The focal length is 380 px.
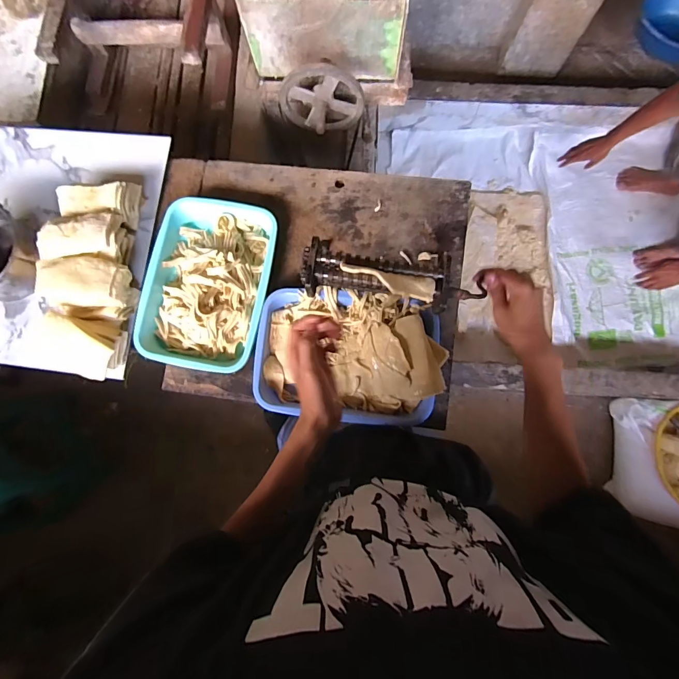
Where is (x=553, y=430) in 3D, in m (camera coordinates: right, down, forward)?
(0.262, 0.111, 0.470)

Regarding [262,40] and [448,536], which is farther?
[262,40]

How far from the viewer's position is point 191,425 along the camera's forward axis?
1.531 metres

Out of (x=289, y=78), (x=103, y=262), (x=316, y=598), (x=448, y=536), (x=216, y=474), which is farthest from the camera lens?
(x=216, y=474)

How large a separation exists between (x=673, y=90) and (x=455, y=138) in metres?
0.717

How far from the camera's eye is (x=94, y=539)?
5.542ft

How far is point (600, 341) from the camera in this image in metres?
1.492

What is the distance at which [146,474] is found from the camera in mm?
1582

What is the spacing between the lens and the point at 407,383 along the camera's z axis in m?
0.631

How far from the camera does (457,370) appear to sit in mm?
1350

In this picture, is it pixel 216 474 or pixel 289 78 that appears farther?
pixel 216 474

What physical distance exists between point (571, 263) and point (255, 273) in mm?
1366

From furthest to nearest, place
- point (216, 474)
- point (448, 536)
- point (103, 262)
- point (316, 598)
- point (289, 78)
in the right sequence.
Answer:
point (216, 474), point (289, 78), point (103, 262), point (448, 536), point (316, 598)

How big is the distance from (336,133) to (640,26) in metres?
1.610

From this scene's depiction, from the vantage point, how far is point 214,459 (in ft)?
4.935

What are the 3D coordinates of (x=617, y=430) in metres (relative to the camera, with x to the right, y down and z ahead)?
(1.038, 0.341, 1.430)

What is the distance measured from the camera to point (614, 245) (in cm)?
151.6

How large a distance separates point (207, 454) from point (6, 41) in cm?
145.2

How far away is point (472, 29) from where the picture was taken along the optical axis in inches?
65.40

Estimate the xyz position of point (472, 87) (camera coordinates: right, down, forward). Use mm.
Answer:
(518, -984, 1495)

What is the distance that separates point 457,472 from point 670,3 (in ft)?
7.498

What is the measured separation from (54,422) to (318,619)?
1.781 metres

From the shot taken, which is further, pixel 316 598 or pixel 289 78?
pixel 289 78
